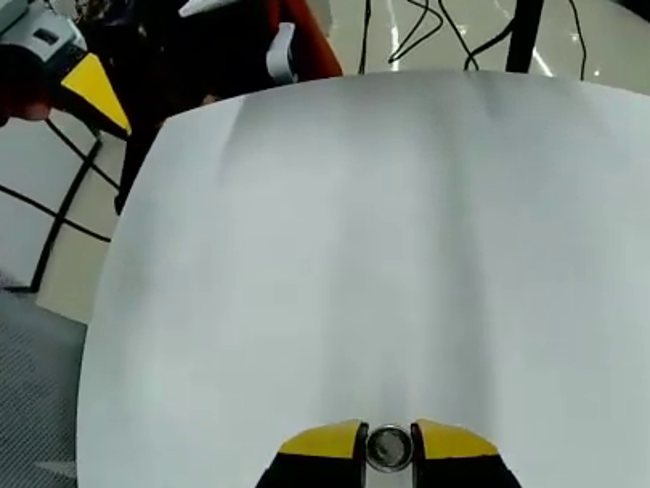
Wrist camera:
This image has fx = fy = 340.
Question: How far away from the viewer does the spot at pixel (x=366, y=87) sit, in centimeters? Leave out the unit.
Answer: 29.2

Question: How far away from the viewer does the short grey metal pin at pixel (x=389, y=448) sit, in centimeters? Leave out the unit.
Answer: 9.5

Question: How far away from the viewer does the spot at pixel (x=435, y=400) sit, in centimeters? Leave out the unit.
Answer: 15.0

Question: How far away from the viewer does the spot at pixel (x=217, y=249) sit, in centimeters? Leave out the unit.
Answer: 23.0

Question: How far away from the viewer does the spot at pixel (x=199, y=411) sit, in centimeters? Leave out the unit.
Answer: 17.5

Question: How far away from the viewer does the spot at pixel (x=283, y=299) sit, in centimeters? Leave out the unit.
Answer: 19.9

